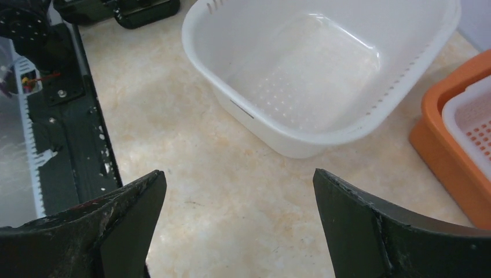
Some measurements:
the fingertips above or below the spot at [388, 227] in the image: above
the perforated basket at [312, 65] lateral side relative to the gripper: right
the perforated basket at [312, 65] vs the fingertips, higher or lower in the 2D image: higher
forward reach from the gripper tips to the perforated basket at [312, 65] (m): 0.341
